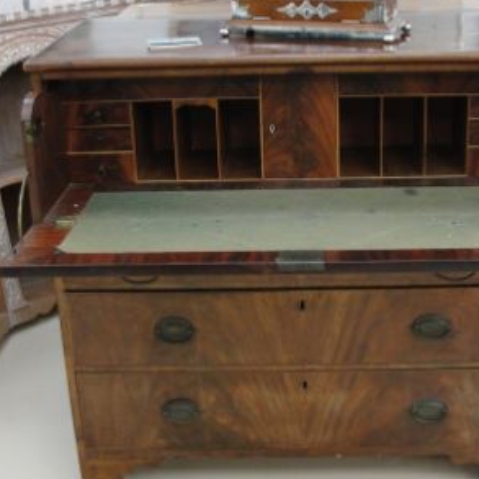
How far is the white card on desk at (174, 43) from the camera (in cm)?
219.9
